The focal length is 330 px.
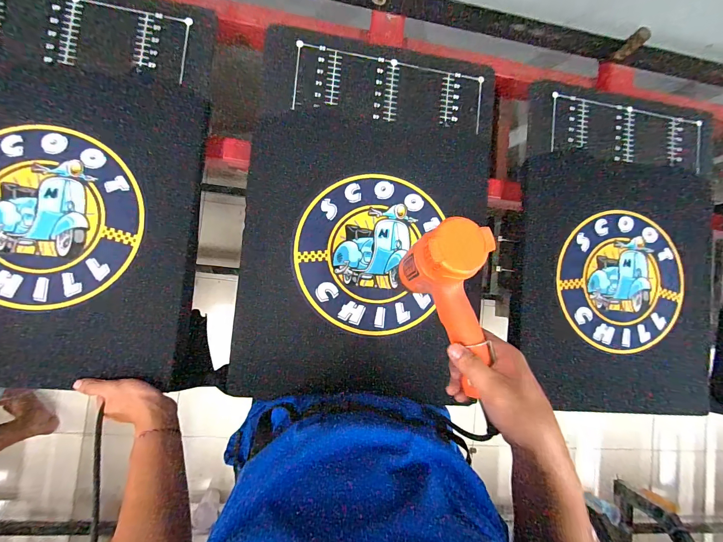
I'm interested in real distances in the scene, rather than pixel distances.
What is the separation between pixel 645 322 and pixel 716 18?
74.4 centimetres

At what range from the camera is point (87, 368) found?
1.576 feet

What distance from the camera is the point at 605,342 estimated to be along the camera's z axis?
61.1 cm

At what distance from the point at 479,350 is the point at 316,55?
0.52m

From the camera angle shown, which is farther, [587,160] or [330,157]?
[587,160]

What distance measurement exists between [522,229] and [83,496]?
184.2cm

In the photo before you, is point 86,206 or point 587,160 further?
point 587,160

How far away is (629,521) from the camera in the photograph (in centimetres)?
163.1

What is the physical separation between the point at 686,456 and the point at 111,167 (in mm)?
2898

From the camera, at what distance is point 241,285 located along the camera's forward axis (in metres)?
0.51

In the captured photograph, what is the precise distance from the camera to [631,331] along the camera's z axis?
62.8 centimetres

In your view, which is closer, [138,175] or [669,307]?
[138,175]

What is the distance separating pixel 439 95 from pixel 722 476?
105.23 inches

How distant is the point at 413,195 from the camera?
22.18 inches

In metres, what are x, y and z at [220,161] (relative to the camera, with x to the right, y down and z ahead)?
(-0.237, -0.184, 0.554)

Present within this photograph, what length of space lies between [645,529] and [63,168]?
253.1cm

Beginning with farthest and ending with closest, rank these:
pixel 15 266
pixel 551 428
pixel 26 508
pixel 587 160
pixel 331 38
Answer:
pixel 26 508, pixel 587 160, pixel 331 38, pixel 15 266, pixel 551 428

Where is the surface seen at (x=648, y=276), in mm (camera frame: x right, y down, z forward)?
(551, 10, 633)

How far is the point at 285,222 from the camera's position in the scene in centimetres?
52.7

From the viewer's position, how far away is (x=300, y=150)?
0.54 meters

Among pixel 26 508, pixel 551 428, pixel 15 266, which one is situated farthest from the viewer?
pixel 26 508

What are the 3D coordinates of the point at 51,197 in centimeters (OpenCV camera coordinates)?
(-45.1, -10.6, 48.0)

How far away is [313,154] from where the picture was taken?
53.9 centimetres
